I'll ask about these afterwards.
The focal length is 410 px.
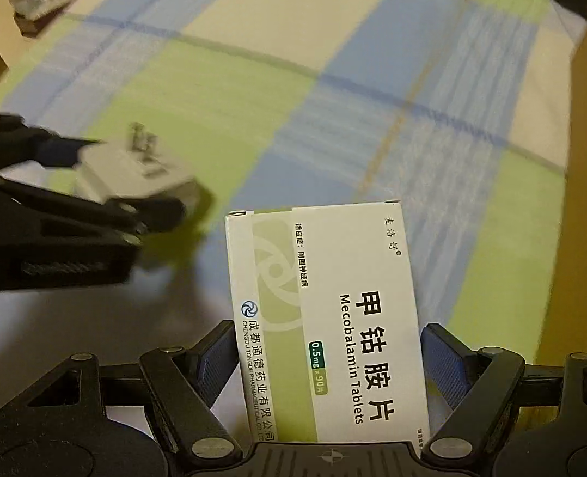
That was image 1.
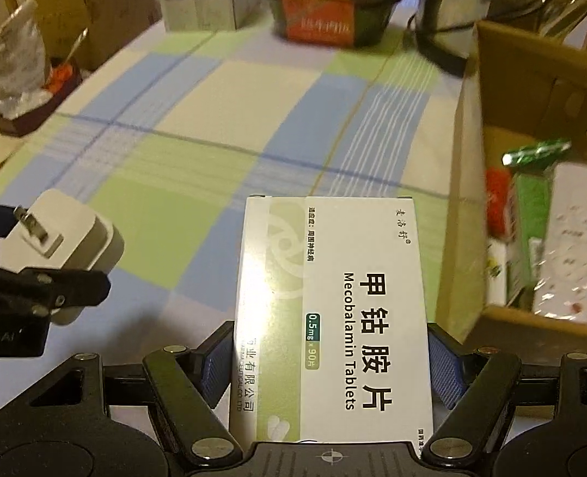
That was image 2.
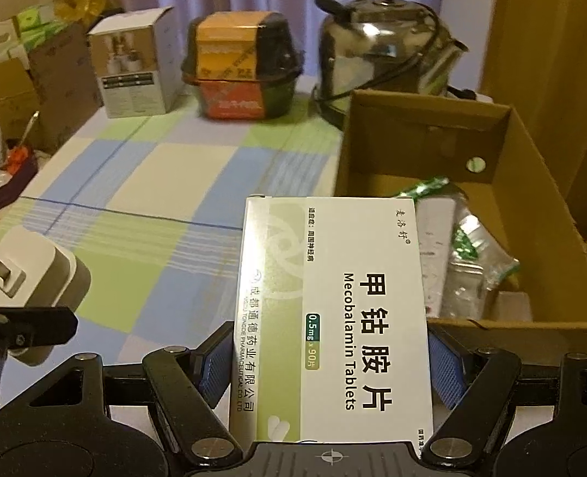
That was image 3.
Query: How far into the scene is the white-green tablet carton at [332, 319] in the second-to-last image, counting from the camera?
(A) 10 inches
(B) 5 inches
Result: (B) 5 inches
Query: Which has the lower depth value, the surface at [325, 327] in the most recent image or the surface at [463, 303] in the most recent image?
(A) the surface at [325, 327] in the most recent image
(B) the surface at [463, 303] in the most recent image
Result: (A) the surface at [325, 327] in the most recent image
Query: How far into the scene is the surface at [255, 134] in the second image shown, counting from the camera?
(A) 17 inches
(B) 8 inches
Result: (A) 17 inches
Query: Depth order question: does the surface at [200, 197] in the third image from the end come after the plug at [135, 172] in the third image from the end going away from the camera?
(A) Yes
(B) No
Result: (A) Yes
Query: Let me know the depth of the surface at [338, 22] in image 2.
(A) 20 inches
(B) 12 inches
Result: (A) 20 inches
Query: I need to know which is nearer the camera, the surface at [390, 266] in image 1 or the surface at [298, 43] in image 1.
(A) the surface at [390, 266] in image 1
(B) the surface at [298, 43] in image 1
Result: (A) the surface at [390, 266] in image 1
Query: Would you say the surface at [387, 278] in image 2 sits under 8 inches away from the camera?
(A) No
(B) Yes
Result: (B) Yes
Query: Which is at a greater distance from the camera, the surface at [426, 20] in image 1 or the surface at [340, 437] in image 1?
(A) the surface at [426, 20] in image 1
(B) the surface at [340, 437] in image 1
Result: (A) the surface at [426, 20] in image 1
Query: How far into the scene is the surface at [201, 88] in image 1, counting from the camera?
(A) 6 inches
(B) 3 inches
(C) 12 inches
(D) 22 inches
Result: (C) 12 inches
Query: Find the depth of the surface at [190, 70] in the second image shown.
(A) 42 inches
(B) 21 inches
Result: (B) 21 inches
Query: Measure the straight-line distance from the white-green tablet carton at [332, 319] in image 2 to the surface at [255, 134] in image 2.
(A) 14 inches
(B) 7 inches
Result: (A) 14 inches
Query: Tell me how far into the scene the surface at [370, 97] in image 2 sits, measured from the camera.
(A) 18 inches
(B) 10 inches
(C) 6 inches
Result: (A) 18 inches
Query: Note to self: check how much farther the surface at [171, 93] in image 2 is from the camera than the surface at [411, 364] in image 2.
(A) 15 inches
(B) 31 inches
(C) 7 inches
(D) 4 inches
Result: (A) 15 inches
